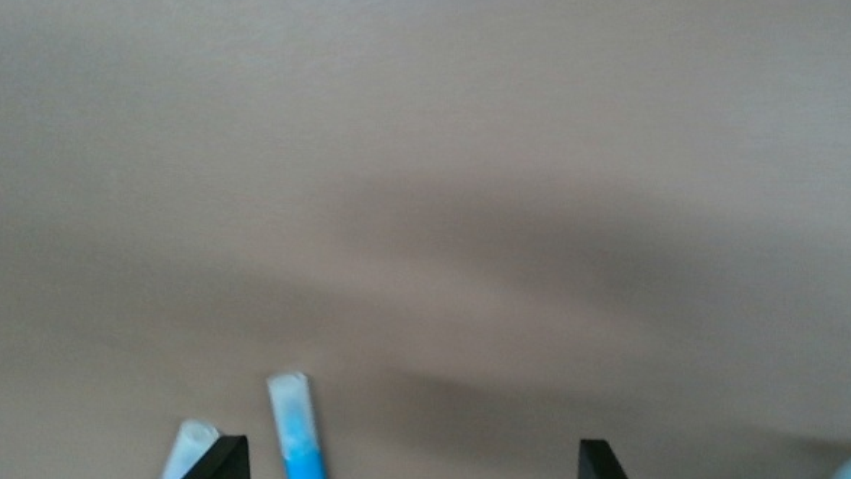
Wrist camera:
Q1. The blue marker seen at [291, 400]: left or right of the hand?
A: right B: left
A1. B

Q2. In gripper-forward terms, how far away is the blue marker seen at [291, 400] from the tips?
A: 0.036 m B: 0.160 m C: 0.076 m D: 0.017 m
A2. C

